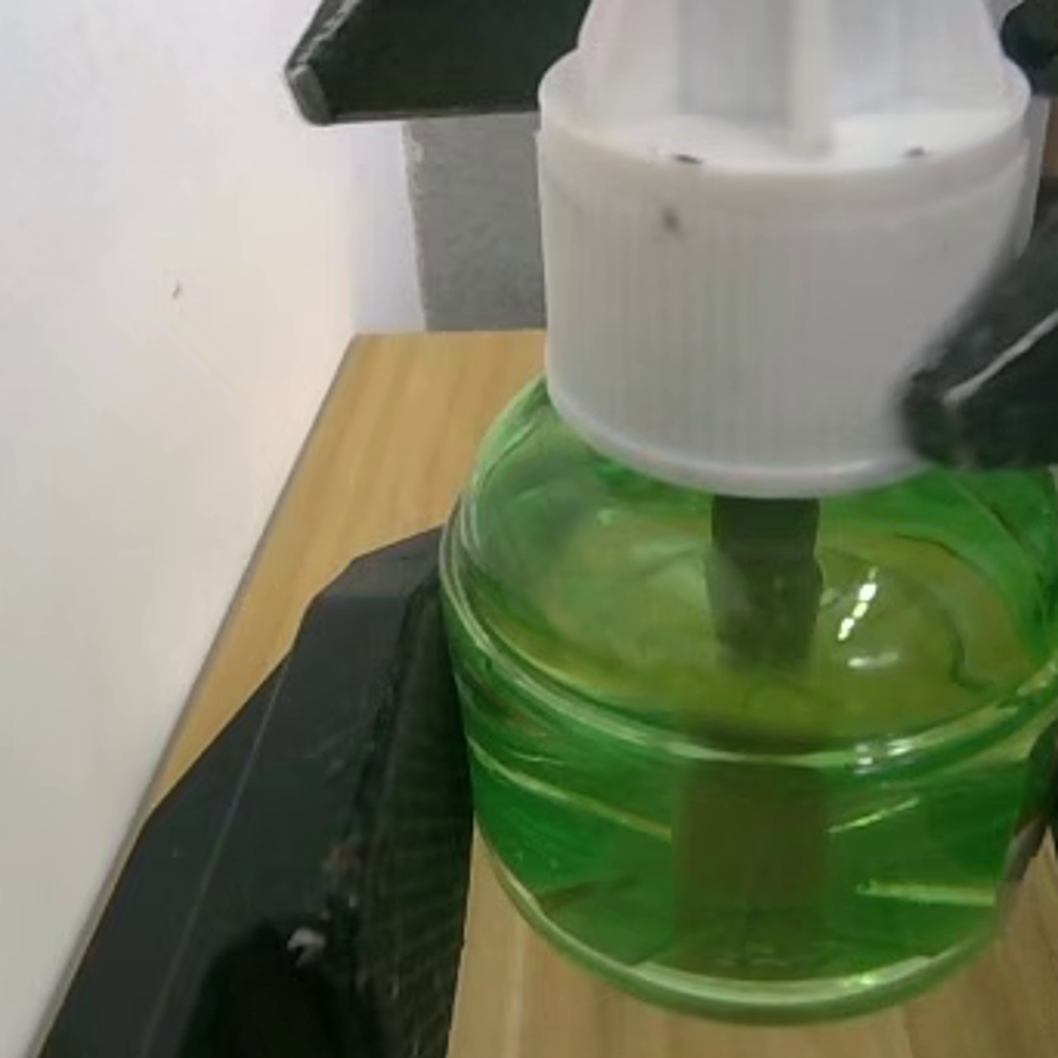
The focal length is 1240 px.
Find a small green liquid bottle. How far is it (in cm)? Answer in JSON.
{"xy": [765, 725], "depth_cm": 6.6}
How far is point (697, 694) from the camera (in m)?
0.067
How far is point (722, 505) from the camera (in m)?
0.066
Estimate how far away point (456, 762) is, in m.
0.076
